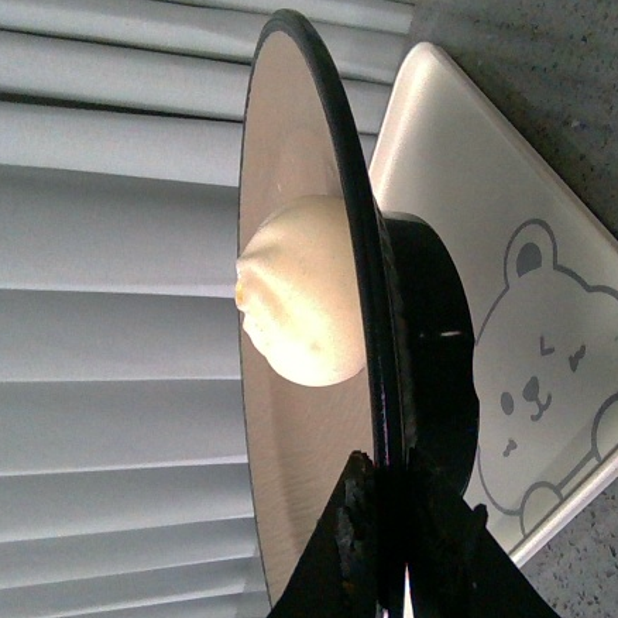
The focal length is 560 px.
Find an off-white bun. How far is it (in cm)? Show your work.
Position in the image: (297, 289)
Endpoints: (284, 207), (310, 386)
Size in the image = √((310 - 284)² + (386 - 207)²) = 181 px
Real size ≈ 5.2 cm
Distance = focal length · real size / size in the image = 560 · 5.2 / 181 = 16.1 cm
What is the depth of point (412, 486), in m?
0.09
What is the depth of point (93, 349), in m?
0.51
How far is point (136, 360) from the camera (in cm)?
52.6
